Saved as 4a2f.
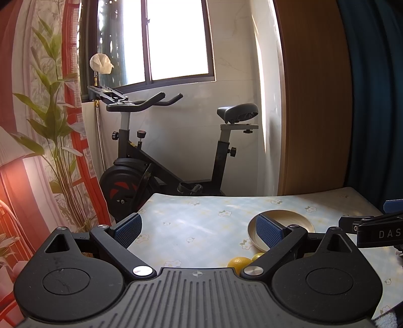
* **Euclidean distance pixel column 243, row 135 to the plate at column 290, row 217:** 812mm.
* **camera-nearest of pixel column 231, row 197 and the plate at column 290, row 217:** The plate at column 290, row 217.
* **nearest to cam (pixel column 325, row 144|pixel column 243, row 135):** Pixel column 325, row 144.
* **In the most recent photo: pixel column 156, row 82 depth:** 1274mm.
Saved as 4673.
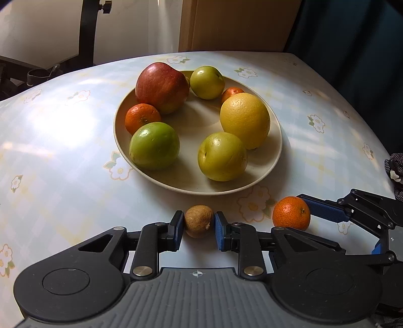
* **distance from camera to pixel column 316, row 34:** 371mm.
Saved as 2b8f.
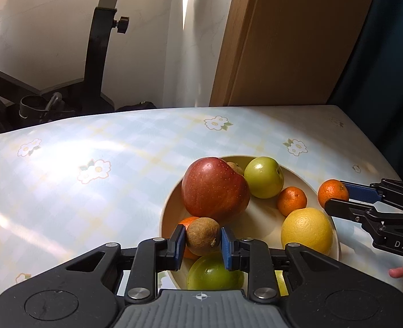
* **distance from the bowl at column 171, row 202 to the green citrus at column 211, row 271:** 82mm.
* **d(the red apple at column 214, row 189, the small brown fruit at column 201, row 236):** 58mm.
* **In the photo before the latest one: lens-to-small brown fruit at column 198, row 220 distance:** 139mm.
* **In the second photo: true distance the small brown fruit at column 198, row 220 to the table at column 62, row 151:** 187mm.
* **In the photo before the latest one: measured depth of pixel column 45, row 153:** 185mm.
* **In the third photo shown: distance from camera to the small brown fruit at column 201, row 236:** 135mm.
